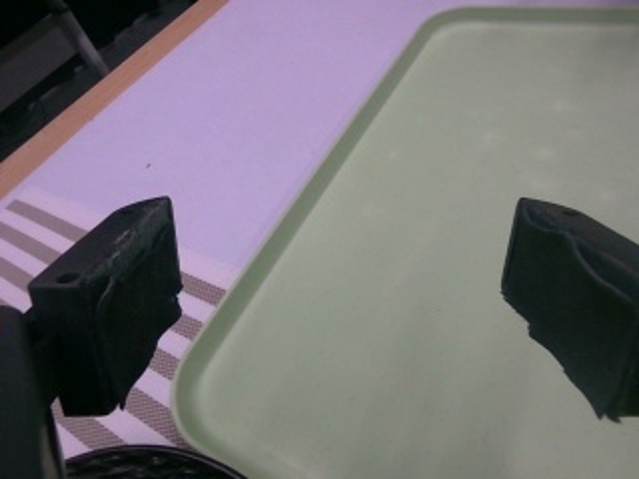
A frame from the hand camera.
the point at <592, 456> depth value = 16.1 centimeters
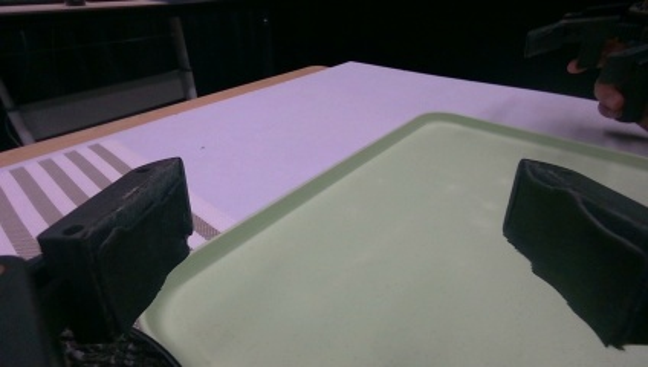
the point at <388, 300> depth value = 18.5 centimeters
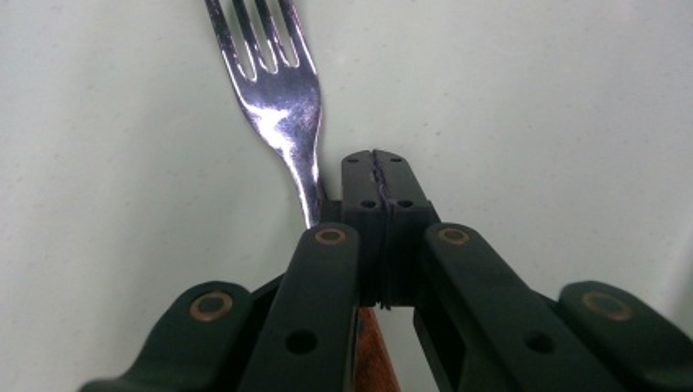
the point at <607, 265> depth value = 11.9 centimeters
